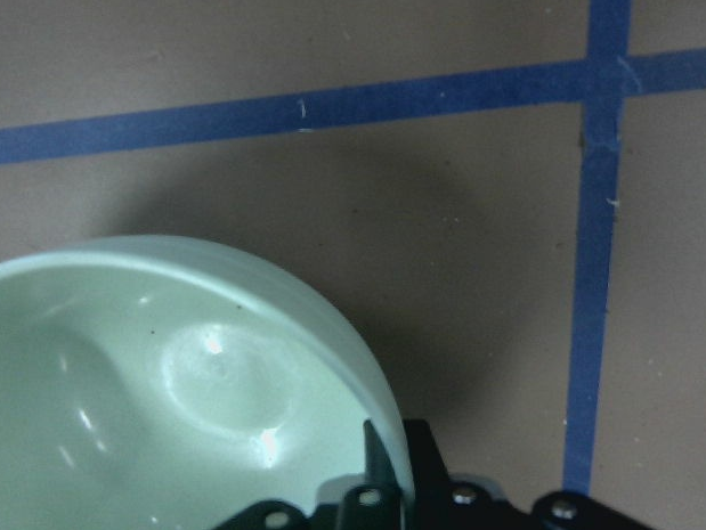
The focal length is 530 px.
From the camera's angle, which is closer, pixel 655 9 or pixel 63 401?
pixel 655 9

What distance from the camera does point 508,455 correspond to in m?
0.187

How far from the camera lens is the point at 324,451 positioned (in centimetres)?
17.3

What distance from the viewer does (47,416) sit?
0.157 m

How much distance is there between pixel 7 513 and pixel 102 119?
0.114 meters

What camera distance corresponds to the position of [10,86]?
147 mm

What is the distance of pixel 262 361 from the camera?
0.548ft

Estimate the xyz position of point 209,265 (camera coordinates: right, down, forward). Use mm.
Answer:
(-35, 0, 129)

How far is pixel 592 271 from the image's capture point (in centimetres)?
15.6

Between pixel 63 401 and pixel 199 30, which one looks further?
pixel 63 401

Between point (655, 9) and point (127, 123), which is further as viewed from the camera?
point (127, 123)

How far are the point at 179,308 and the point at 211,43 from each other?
2.95 inches

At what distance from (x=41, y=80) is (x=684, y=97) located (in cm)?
17.0

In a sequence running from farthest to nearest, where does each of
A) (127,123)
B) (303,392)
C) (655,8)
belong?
(303,392), (127,123), (655,8)

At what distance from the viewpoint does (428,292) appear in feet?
0.531

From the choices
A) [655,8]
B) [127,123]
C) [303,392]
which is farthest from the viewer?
[303,392]

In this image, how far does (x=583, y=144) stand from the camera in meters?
0.140

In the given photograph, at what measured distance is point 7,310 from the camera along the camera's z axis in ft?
0.427

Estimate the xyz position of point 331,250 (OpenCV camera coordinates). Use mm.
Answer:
(-6, -4, 158)

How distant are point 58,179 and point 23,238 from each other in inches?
1.01

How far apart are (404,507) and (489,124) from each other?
9.7 centimetres

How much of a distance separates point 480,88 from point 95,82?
103mm

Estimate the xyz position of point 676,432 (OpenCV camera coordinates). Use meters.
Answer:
(0.110, 0.057, 0.178)
